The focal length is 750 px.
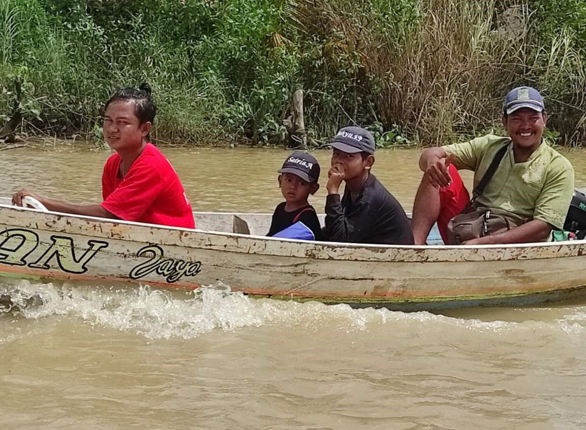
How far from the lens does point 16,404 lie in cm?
300

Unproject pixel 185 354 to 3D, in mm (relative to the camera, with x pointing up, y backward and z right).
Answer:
(-673, -3619, -520)

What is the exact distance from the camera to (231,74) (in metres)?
13.3

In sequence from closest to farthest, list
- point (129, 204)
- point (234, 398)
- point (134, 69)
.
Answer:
point (234, 398) < point (129, 204) < point (134, 69)

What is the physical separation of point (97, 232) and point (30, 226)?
33 centimetres

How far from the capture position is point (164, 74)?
1233cm

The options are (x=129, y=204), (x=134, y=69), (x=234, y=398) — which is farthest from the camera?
(x=134, y=69)

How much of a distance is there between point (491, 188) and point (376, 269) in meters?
1.07

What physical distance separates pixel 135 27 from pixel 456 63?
551 centimetres

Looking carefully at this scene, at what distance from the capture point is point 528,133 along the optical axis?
15.0ft

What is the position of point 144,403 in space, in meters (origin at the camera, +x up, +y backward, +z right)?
(-0.77, -3.07, -0.61)

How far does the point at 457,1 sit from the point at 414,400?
10931 millimetres

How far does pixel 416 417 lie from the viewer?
3.05m

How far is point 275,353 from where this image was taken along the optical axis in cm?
368

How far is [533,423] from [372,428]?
666 mm

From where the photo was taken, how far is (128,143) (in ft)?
13.4

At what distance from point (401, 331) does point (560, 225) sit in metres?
1.24

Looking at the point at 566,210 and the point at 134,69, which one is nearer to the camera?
the point at 566,210

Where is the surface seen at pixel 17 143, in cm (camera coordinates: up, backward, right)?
(111, -1166, -430)

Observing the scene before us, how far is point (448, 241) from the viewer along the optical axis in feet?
15.9

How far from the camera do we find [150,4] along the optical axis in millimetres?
13141

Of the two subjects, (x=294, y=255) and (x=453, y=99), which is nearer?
(x=294, y=255)

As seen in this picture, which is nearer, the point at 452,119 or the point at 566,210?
the point at 566,210
